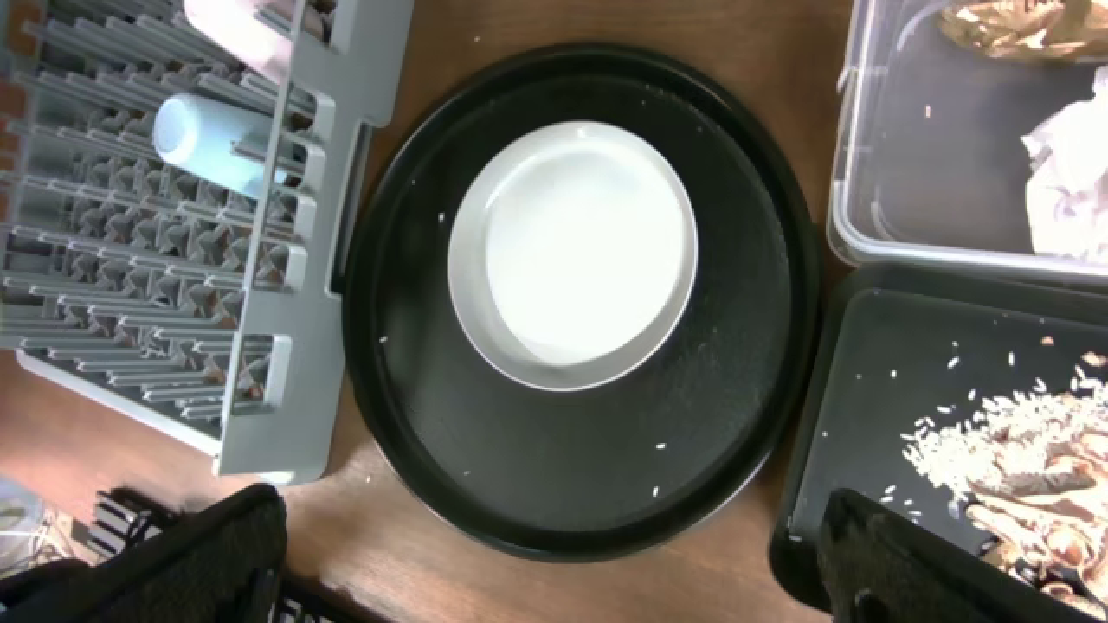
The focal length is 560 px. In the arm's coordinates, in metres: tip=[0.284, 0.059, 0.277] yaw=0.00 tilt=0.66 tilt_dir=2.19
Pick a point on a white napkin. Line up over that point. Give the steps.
White napkin: pixel (1067, 141)
Spot straight below the gripper: (735, 404)
Error right in the image ~ 0.159 m
Error up in the image ~ 0.132 m
Image right, in the arm's axes = (cos(yaw), sin(yaw)) = (cos(0.00), sin(0.00)) = (1.000, 0.000)
Image up, in the arm's axes = (-sin(yaw), cos(yaw)) = (0.000, 1.000)
Move = error right * image right + error up * image up = 0.159 * (1.000, 0.000) + 0.132 * (0.000, 1.000) = (0.159, 0.132) m
New position = tip + move = (0.284, 0.059) + (0.159, 0.132) = (0.443, 0.191) m
Length of the move = sqrt(0.159**2 + 0.132**2) = 0.207 m
Lined up before moving (within 0.02 m)? 0.207 >= 0.02, so no
